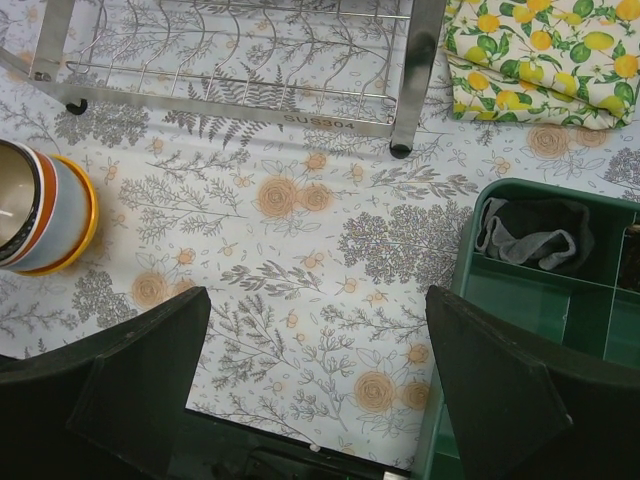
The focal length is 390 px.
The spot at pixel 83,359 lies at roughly 7.8 cm from the camera.
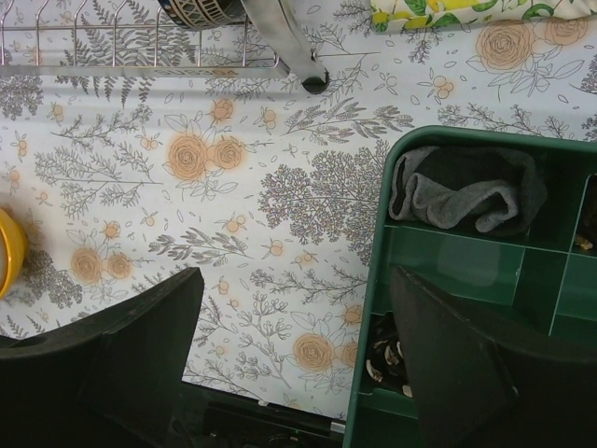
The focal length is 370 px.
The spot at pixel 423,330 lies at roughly 10.8 cm from the camera.
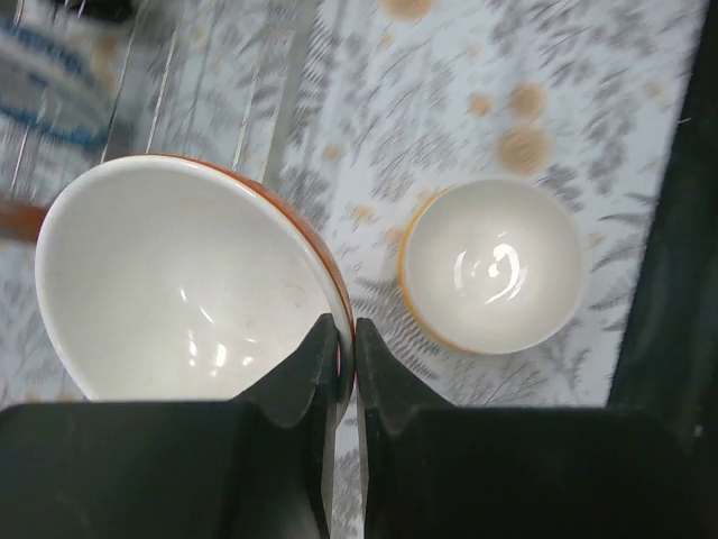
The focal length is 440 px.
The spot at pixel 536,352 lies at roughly 35.5 cm from the camera.
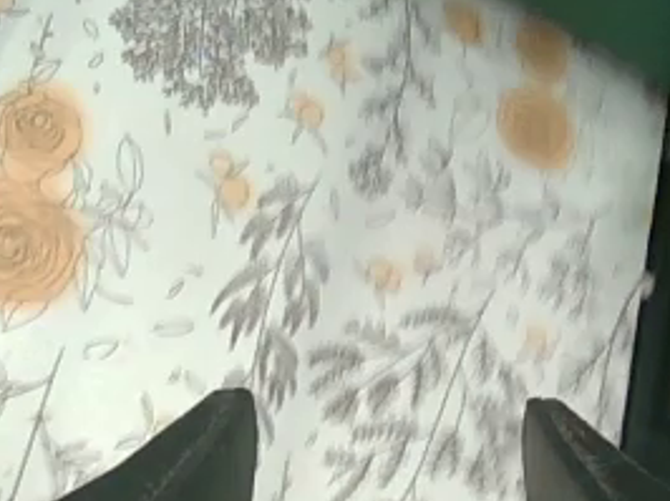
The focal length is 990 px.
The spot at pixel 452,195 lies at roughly 38.9 cm from the camera.
